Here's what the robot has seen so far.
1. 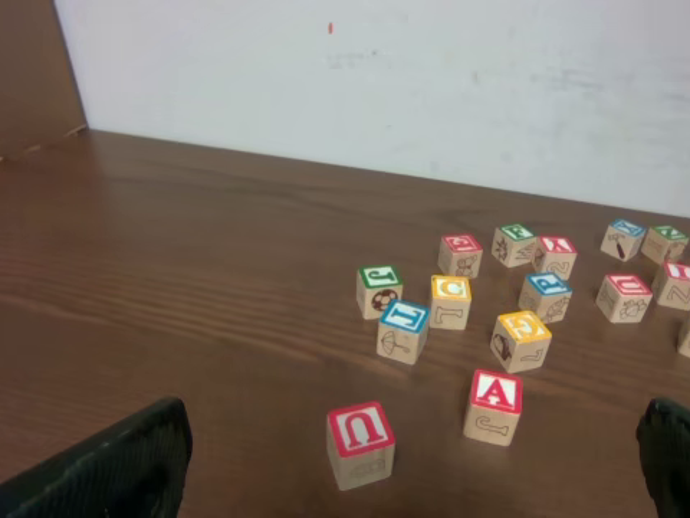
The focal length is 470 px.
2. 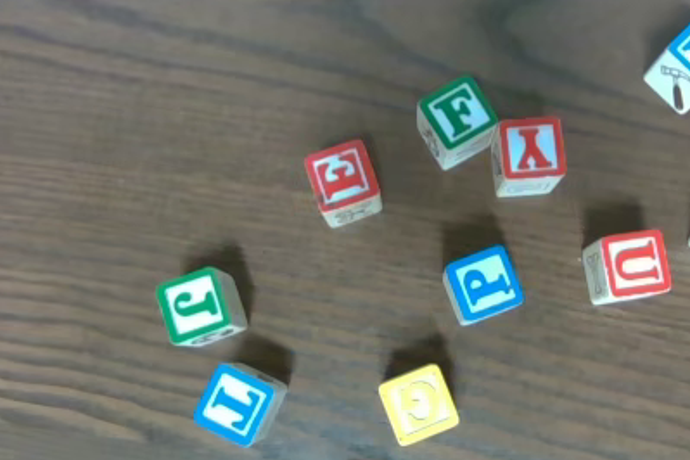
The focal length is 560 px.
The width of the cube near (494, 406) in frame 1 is 0.030 m.
